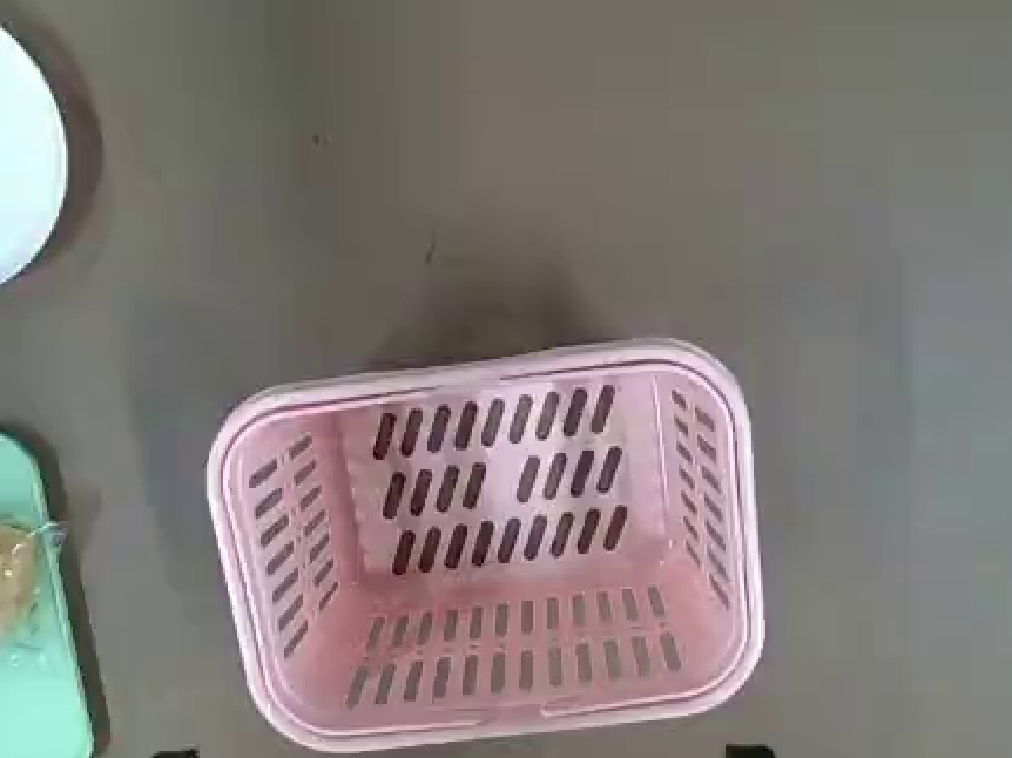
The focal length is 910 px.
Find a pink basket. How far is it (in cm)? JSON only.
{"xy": [489, 547], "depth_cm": 62.5}
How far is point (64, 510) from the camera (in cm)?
62.8
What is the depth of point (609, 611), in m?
0.583
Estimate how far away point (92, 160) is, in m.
0.575
